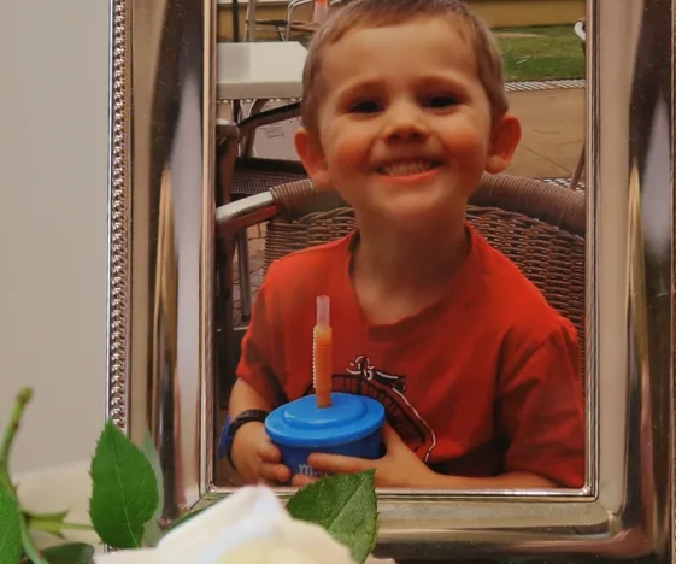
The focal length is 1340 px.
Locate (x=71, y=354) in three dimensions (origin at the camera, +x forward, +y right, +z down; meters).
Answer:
(1.09, -0.21, 0.06)

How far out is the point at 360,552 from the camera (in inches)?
16.3

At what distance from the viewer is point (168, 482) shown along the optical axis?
500 mm

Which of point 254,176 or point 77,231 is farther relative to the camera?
point 77,231

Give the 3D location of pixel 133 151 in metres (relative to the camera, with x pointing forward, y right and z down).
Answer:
(0.50, -0.08, -0.05)

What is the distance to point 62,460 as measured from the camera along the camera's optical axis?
3.62 feet

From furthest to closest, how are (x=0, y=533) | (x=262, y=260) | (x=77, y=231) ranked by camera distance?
(x=77, y=231) → (x=262, y=260) → (x=0, y=533)

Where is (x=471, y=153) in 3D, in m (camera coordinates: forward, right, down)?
(0.48, 0.05, -0.05)

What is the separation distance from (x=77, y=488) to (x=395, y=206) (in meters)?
0.23

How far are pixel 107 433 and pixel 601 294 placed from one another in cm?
18

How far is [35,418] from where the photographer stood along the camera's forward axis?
1.10m

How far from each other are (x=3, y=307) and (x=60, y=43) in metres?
0.21

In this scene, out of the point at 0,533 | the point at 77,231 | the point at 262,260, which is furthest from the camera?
the point at 77,231

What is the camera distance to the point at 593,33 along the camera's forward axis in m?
0.48

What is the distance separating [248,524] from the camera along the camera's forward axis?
354 mm

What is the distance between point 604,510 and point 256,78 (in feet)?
0.66

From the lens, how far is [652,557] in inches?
18.8

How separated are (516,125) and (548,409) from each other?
0.10 m

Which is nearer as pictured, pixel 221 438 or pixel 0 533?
pixel 0 533

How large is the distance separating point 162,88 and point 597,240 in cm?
17

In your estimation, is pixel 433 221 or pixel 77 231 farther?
pixel 77 231

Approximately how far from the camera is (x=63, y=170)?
1051 millimetres

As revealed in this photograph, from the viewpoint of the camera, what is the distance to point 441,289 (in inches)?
19.4
